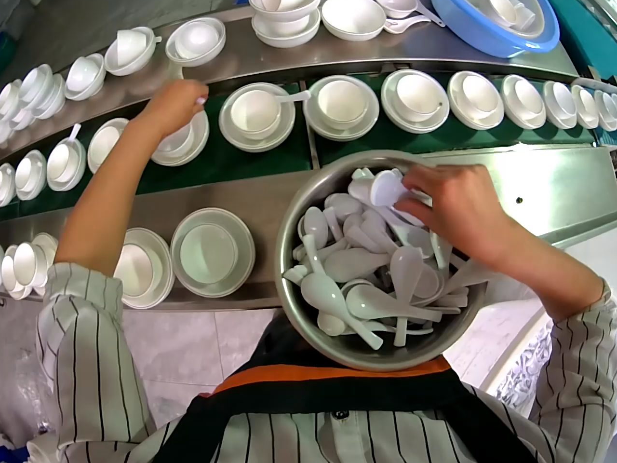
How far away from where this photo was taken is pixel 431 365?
0.284 meters

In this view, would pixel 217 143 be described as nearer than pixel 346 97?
No

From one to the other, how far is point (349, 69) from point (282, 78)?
5.03 inches

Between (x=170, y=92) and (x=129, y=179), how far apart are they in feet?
0.455

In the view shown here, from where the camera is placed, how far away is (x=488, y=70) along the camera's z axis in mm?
465

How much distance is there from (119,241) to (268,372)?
0.212 m

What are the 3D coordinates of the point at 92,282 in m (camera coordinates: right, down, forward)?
(-0.199, 0.052, 0.220)

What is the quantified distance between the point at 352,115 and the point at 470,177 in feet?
0.974

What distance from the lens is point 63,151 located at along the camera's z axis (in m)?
0.411

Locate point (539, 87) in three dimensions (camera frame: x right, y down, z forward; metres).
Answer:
(0.507, -0.290, 0.437)

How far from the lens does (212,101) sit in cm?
49.0

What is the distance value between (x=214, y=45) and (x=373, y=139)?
32.2 cm

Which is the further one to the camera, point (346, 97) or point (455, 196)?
point (346, 97)

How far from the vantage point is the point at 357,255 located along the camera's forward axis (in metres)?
0.336

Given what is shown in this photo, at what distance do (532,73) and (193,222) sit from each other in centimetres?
75.4

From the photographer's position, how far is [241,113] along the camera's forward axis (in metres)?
0.456

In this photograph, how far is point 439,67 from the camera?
471mm

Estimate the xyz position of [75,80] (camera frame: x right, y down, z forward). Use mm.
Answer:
(-467, -294, 399)

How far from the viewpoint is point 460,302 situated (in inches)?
11.92

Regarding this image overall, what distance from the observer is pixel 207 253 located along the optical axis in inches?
15.92
